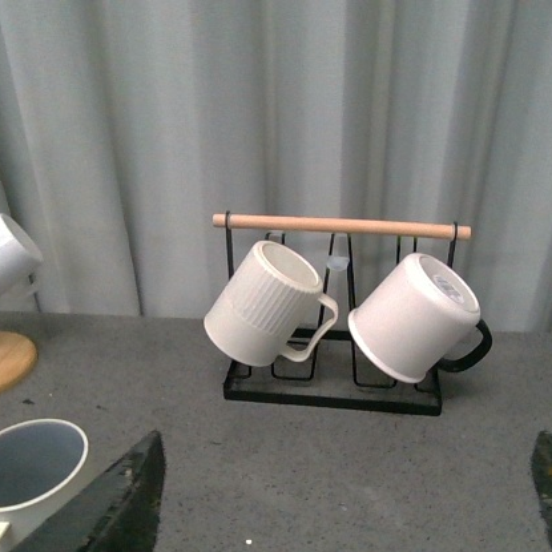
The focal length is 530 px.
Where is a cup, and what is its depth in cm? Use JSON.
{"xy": [274, 289], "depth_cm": 46.7}
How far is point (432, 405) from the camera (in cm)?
54.2
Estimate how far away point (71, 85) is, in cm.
54.8
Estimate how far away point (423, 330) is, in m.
0.454
